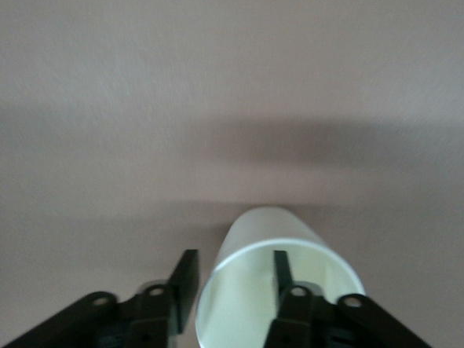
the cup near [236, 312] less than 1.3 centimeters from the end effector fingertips No.
